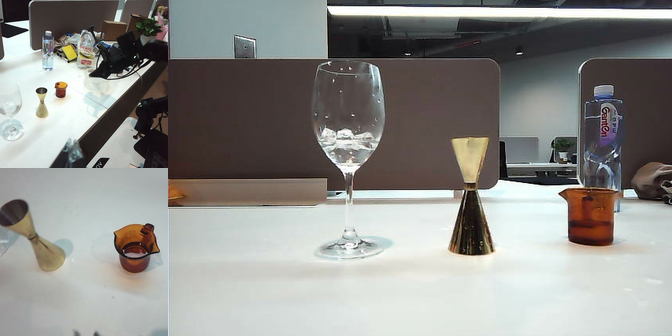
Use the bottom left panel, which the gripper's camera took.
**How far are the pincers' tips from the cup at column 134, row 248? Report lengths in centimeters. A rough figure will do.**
23 cm.

